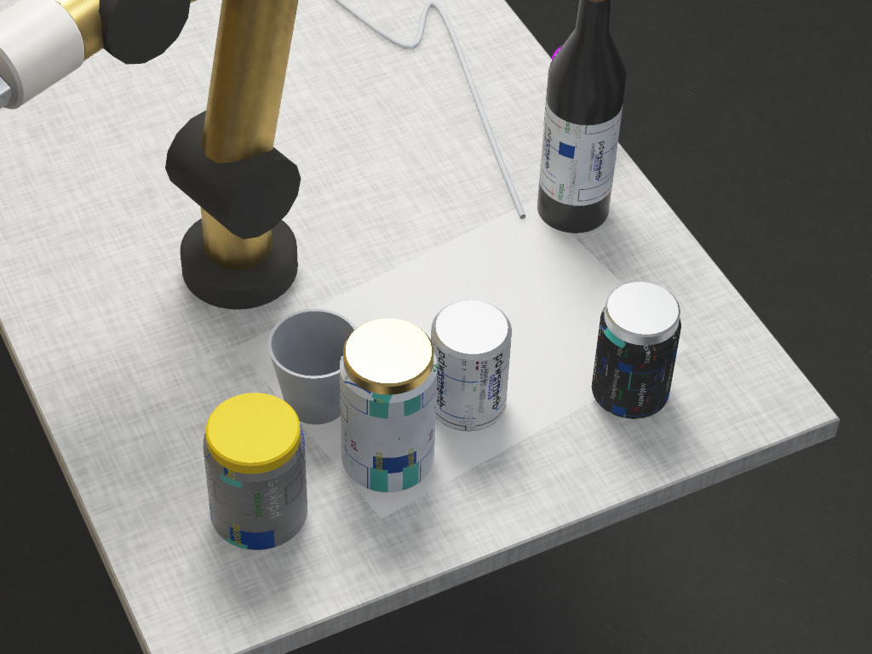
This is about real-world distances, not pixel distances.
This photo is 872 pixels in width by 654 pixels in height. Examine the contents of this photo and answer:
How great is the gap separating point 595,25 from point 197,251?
1.483ft

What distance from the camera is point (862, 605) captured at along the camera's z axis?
2580 millimetres

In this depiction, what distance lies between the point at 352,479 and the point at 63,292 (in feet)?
1.236

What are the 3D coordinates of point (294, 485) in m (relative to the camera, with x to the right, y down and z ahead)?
(-0.123, 0.138, 1.669)

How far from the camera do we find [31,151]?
2.057 metres

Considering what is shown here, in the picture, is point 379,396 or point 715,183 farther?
point 715,183

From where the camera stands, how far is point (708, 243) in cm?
303.0

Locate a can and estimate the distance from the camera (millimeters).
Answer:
(471, 364), 1736 millimeters

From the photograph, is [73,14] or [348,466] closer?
[73,14]

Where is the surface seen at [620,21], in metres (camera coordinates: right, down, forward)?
(0.326, -0.540, 3.393)

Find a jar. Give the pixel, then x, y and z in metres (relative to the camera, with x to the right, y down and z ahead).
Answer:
(255,471), at (-0.153, 0.123, 1.630)

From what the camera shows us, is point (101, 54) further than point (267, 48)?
Yes

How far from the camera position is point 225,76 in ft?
5.737

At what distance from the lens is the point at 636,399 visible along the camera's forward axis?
1.799 meters

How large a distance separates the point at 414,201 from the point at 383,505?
0.398m

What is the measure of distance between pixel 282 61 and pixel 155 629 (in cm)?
52.1

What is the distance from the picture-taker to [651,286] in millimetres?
1778

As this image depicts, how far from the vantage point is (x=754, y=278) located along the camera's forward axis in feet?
9.778

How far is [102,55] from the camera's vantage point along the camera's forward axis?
2.164 metres
